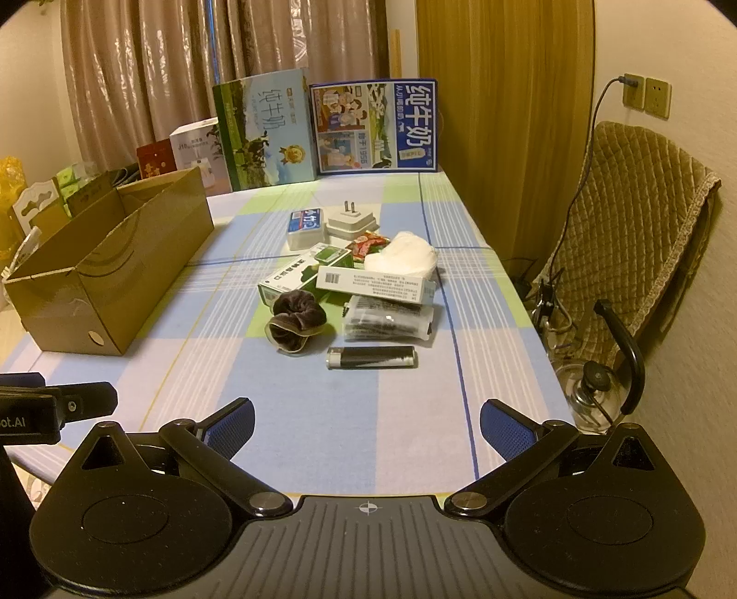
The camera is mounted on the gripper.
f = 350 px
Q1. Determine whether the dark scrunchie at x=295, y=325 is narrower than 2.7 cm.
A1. No.

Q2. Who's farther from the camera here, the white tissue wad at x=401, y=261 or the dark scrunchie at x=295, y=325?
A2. The white tissue wad.

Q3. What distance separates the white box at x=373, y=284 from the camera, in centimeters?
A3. 35.5 cm.

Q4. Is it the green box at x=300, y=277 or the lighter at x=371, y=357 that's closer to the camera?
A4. The lighter.

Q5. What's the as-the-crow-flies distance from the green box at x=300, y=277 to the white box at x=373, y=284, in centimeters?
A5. 9.4 cm.

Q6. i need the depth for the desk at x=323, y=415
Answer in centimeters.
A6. 28.1 cm.

